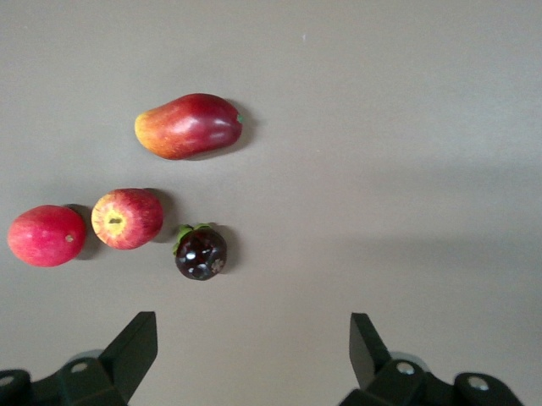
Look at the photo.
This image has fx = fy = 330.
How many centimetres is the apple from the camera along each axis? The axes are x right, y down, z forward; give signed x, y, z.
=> (-15.9, 1.4, 35.5)
